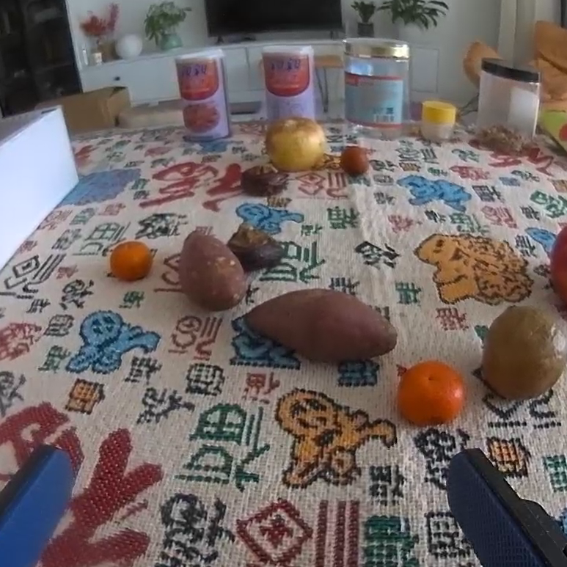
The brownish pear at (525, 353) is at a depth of 19.2cm.
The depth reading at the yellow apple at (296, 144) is 43.2cm.
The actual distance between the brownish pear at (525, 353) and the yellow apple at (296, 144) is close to 32.2cm.
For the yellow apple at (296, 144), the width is 6.3cm.
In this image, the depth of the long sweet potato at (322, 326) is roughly 23.2cm.
